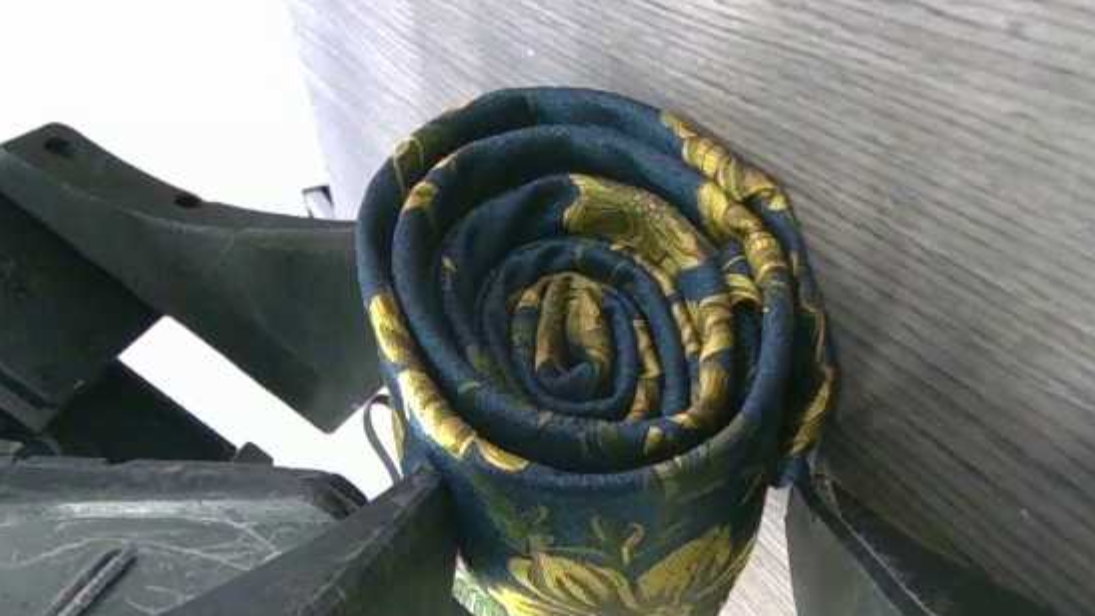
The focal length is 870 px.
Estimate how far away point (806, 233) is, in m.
0.135
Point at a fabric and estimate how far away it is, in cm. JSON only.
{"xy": [588, 279], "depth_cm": 14.2}
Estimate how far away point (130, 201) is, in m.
0.200
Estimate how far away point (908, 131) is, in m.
0.111
